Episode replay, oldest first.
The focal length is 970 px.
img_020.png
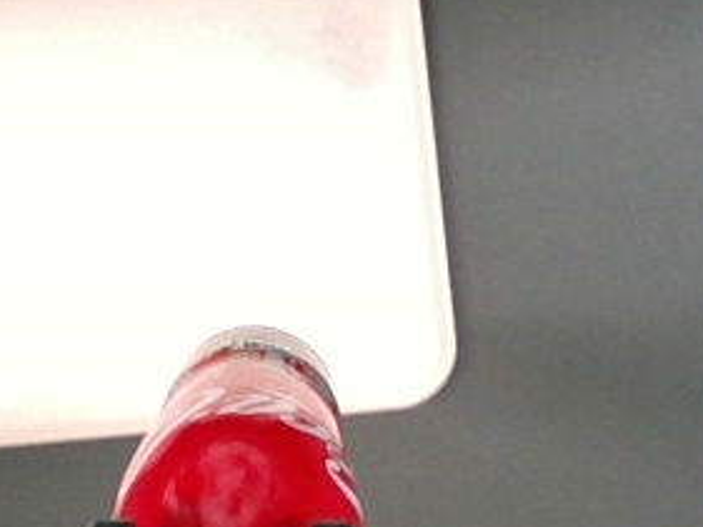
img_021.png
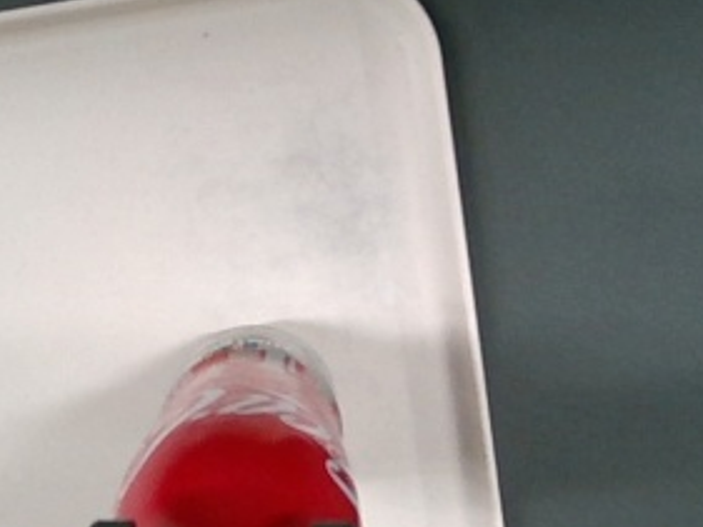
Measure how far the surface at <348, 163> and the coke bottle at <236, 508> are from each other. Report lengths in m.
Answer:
0.165
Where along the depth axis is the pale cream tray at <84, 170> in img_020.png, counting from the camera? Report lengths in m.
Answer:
0.518
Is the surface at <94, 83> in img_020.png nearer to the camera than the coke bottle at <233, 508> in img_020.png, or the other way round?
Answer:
coke bottle at <233, 508> in img_020.png
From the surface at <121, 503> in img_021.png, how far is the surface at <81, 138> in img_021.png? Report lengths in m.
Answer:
0.160
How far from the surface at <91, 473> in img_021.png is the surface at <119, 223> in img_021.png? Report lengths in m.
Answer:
0.085
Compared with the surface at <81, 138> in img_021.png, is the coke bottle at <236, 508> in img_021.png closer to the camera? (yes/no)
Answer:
yes
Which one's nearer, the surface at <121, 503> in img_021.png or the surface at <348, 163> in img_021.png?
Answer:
surface at <121, 503> in img_021.png
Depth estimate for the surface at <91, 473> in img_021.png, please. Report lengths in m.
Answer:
0.317
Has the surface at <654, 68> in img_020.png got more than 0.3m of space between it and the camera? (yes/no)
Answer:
yes
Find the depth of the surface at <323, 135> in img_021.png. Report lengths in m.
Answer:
0.305
